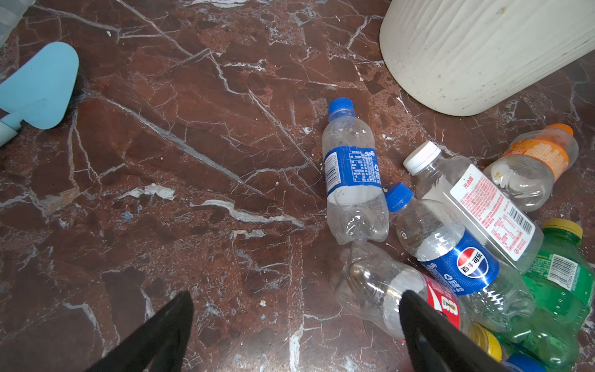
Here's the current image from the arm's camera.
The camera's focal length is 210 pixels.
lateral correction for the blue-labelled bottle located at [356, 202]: Right.
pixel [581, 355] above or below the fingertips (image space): Below.
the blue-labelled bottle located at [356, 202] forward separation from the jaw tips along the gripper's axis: 10.5 centimeters.
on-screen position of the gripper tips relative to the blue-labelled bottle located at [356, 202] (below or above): Below.
